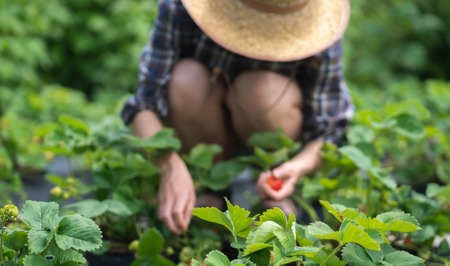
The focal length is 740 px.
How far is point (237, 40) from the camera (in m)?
1.12
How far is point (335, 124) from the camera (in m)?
1.34
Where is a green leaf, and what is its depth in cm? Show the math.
Location: (387, 225)
Opposite edges: (355, 220), (420, 228)
Size in the image = sqrt((420 - 355)**2 + (228 - 220)**2) = 65 px
Actual size ~ 8.0 cm
Depth = focal length * actual size / size in the image = 740 * 8.0 / 65 = 91.1 cm
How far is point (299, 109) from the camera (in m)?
1.34
